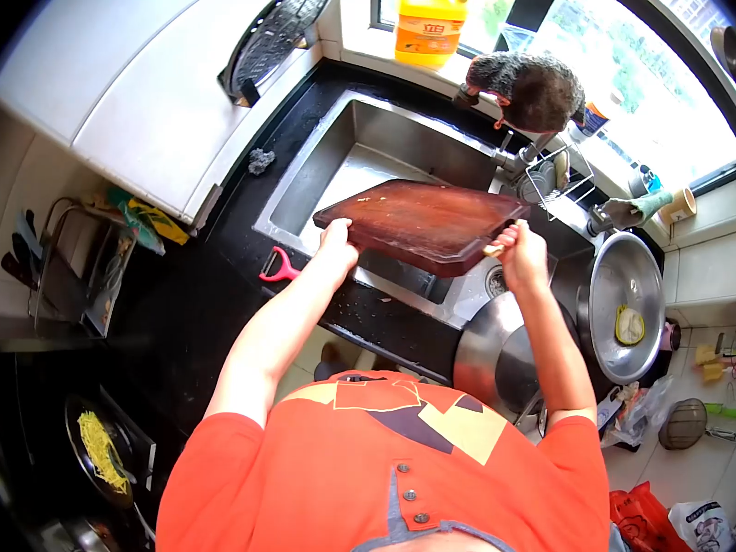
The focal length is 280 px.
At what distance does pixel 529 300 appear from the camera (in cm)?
33.1

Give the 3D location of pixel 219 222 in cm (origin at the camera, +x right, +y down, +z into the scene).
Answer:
(-33.9, -12.3, 57.4)

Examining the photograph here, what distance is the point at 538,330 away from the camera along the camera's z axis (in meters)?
0.326

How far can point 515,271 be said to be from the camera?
1.154 feet

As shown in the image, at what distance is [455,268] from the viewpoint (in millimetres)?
365

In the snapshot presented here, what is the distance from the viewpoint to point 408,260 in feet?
1.303

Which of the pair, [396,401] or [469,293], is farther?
[469,293]

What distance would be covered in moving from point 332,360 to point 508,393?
0.929 m

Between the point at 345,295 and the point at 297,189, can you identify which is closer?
the point at 345,295

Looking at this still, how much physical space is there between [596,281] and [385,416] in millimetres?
593

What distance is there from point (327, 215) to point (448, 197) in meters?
0.260

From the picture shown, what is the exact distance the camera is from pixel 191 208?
477 millimetres

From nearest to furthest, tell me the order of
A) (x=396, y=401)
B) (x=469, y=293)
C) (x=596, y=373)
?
1. (x=396, y=401)
2. (x=596, y=373)
3. (x=469, y=293)

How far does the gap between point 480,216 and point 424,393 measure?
0.312m

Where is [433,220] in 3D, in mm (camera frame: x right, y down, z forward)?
(112, -95, 470)

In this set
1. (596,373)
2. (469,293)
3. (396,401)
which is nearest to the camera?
(396,401)

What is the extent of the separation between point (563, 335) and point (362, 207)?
458 mm

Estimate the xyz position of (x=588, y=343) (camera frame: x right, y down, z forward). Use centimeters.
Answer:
(49.0, 14.7, 47.8)

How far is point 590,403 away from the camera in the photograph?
10.73 inches

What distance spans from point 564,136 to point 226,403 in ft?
2.684

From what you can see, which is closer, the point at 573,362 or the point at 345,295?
the point at 573,362

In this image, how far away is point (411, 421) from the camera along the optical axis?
0.263 meters

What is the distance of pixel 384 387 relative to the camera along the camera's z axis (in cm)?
31.4
